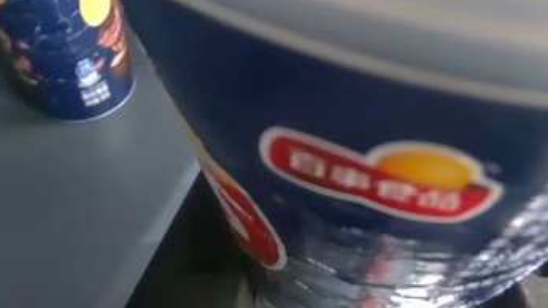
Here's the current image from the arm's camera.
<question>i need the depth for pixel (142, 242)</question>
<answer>Somewhere near 28.8 centimeters.</answer>
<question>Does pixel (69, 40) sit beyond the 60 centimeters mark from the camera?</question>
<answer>No.</answer>
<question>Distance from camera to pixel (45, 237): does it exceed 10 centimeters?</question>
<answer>Yes.</answer>
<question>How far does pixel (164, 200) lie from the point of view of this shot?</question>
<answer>Pixel (164, 200) sits about 30.5 centimeters away.</answer>
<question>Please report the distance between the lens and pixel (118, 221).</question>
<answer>That's 29.5 centimeters.</answer>
